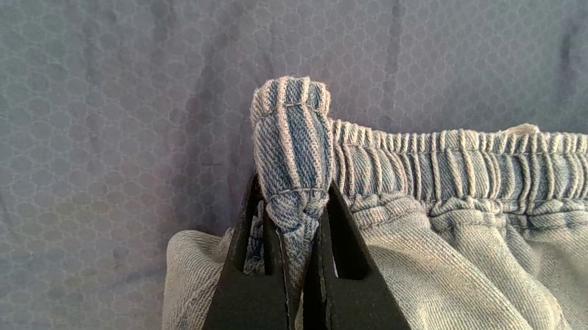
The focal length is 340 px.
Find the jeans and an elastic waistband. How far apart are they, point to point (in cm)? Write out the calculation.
Jeans: at (468, 199), depth ≈ 16.7 cm
Elastic waistband: at (521, 170), depth ≈ 17.4 cm
Difference across the image ≈ 3.6 cm
Depth difference = 17.4 − 16.7 = 0.7 cm
Distance = √(difference across the image² + depth difference²) = √(3.6² + 0.7²) = 3.7 cm
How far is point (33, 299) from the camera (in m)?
0.149
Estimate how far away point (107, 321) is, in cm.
15.6
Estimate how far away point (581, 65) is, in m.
0.204
